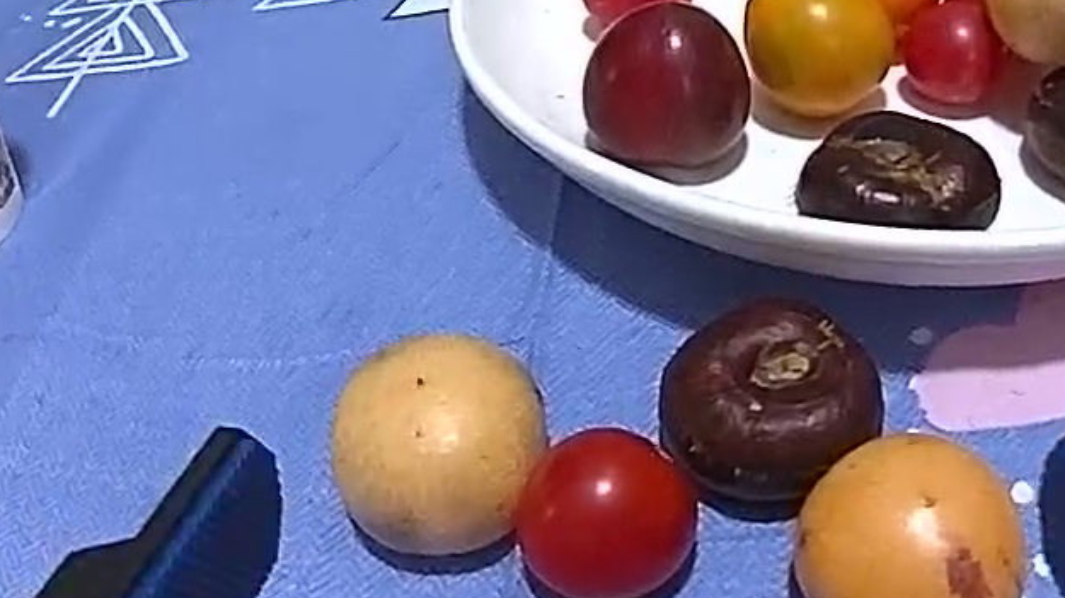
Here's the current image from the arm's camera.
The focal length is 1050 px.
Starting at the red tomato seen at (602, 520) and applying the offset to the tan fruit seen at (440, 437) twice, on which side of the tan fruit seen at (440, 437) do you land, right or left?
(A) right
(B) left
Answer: (B)
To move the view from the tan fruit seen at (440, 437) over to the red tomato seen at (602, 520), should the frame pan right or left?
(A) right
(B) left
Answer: (A)
